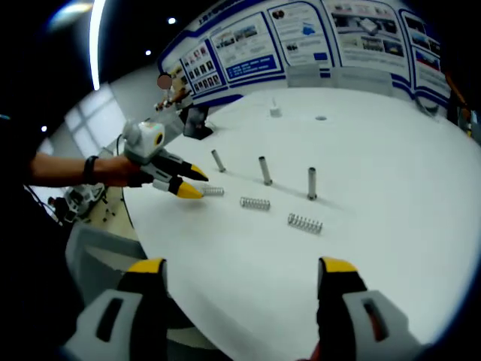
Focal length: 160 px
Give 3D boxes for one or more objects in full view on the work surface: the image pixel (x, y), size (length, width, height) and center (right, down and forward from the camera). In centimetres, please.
metal cylindrical rod: [312, 180]; [1.2, 0.6, 5.7]; [10.9, 0.8, 22.1] cm

